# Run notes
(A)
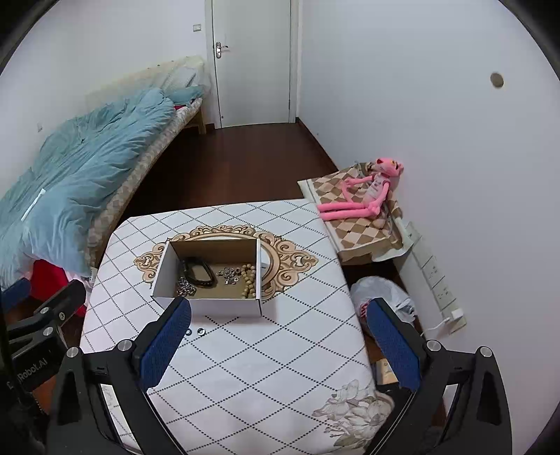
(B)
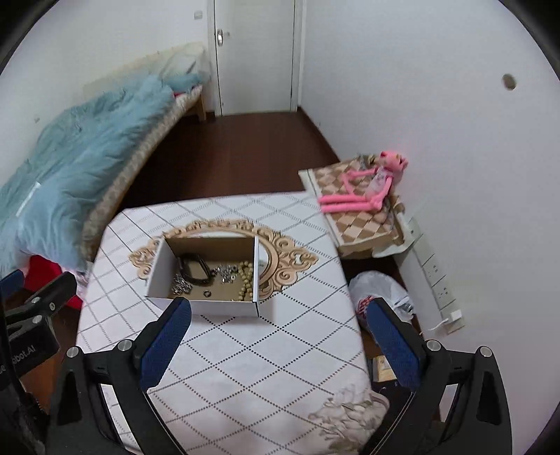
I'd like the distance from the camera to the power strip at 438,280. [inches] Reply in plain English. The scene depth at the power strip at 438,280 is 22.6 inches.
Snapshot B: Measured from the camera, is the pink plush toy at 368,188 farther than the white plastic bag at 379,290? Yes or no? Yes.
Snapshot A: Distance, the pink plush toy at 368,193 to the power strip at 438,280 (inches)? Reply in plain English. The power strip at 438,280 lies at a distance from the pink plush toy at 368,193 of about 17.7 inches.
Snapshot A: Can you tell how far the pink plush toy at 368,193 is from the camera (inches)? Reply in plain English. The camera sees the pink plush toy at 368,193 at a depth of 32.7 inches.
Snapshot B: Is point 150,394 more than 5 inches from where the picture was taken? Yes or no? Yes.
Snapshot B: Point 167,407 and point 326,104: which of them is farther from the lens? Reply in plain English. Ranking point 167,407 and point 326,104 by depth, the farther comes out as point 326,104.
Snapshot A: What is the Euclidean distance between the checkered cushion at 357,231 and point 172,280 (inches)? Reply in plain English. Between the checkered cushion at 357,231 and point 172,280, the distance is 26.6 inches.
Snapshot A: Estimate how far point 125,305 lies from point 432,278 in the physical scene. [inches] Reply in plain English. Measured in 3D, the distance from point 432,278 to point 125,305 is 35.2 inches.
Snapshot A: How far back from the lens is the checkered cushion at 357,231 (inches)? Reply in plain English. The checkered cushion at 357,231 sits 31.6 inches from the camera.
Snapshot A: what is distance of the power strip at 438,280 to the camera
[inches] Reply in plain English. The z-distance from the camera to the power strip at 438,280 is 22.7 inches.
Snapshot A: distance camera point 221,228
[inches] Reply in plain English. Point 221,228 has a depth from the camera of 19.6 inches.
